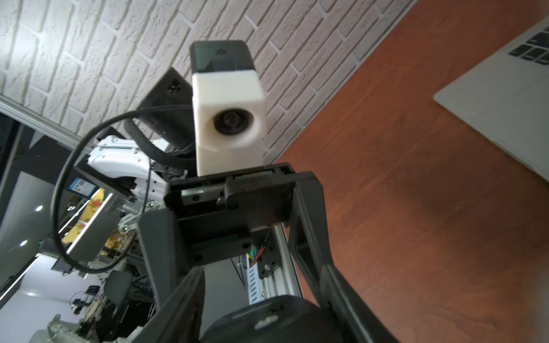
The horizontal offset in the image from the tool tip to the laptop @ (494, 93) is 32.9 centimetres to the right.
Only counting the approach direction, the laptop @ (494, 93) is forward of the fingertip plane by 23.6 centimetres.
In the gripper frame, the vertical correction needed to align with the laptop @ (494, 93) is 5.5 centimetres up.
